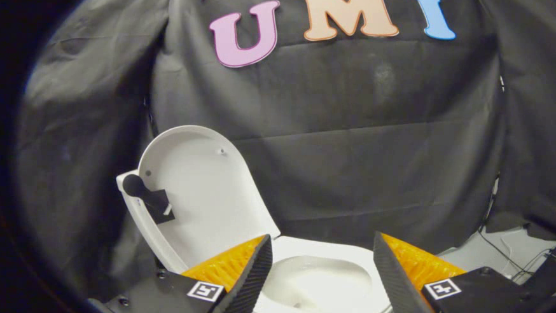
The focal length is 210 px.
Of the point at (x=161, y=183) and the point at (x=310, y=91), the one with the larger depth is the point at (x=310, y=91).
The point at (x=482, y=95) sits 53.9 cm from the camera.
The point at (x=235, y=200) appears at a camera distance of 58.4 cm.
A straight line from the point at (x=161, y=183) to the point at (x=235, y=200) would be 23.1 cm long.
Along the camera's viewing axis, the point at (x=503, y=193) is 56.3 cm out.
